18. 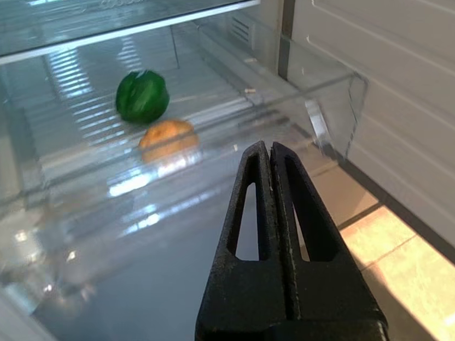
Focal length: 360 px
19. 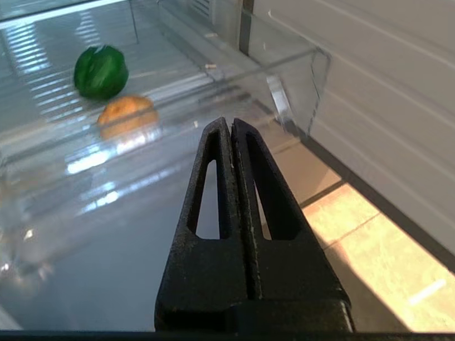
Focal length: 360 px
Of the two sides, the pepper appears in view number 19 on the left.
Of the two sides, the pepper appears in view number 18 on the left.
